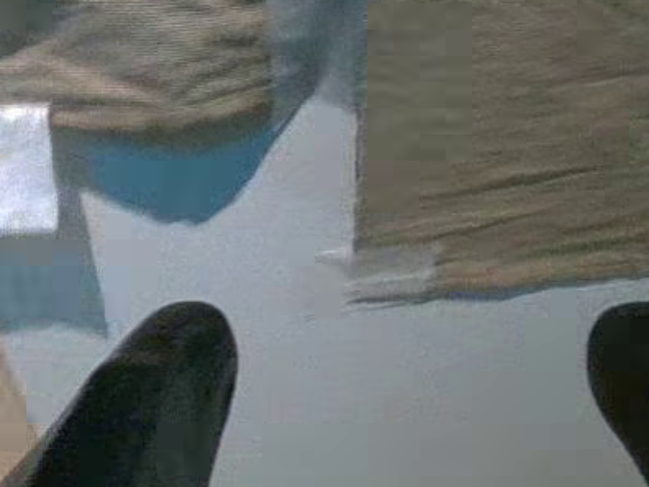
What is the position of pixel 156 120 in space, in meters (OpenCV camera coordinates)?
(-0.070, -0.051, 0.286)

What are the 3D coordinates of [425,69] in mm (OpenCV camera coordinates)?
(45, -76, 294)

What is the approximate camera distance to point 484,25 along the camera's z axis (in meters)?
0.282

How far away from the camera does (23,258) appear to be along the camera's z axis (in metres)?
0.348

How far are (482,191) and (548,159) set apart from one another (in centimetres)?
3.5

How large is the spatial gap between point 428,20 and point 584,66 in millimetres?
76

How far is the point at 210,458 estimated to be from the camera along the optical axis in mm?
92

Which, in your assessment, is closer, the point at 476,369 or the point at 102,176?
the point at 102,176

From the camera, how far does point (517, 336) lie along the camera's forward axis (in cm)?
40.1

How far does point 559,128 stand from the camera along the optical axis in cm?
31.3

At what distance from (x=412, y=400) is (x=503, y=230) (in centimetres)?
13.9

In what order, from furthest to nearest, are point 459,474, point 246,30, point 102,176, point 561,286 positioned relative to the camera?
point 459,474 > point 561,286 > point 102,176 > point 246,30

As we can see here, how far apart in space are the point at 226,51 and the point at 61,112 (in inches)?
3.01

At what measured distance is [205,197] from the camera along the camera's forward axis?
33.5 cm

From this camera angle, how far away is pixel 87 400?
0.071 metres

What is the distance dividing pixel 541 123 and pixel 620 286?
12.8cm

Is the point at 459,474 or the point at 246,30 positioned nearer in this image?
the point at 246,30

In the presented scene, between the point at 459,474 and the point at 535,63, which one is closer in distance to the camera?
the point at 535,63

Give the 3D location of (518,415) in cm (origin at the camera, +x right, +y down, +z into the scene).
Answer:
(13.3, 11.8, 44.0)

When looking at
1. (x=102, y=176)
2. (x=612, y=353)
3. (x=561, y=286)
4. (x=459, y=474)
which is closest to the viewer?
(x=612, y=353)

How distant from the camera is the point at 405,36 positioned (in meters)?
0.284

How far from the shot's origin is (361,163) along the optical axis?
1.070ft

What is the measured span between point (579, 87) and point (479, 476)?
0.298 meters
